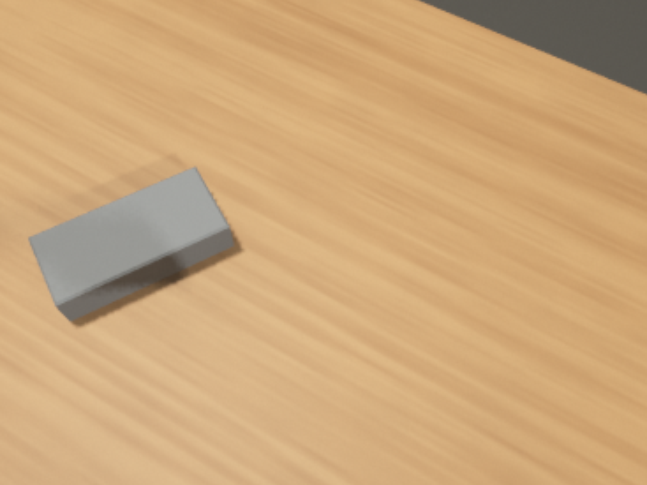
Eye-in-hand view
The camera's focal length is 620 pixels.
Depth reading at the block at <131, 244> in inches?
Answer: around 8.3 inches
What is the distance between the camera and the point at <362, 471> in inches?
Answer: around 7.5 inches
The point at <71, 122> is less than 5 inches from camera, true? Write 1 for yes and 0 for no.
Answer: 0
The point at <395, 272> to the block at <131, 244>, how far in inches?
Answer: around 3.7 inches
Distance of the point at <67, 161> from the lens in inches?
Answer: around 9.6 inches
Distance of the point at <147, 216> from the lens in inches?
Answer: around 8.5 inches
Need depth of the point at <32, 364> from the camera. I need it in inches.
Answer: around 8.1 inches
